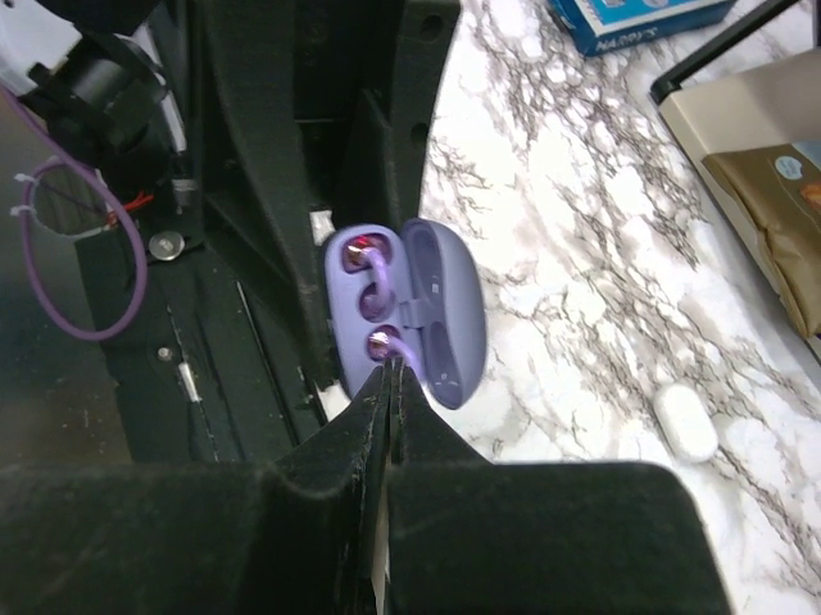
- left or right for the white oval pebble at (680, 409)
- Right.
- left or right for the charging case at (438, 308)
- Right.
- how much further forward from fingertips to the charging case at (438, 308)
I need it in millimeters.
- About 19 millimeters.
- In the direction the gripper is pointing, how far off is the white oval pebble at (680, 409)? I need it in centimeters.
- About 12.5 centimeters.
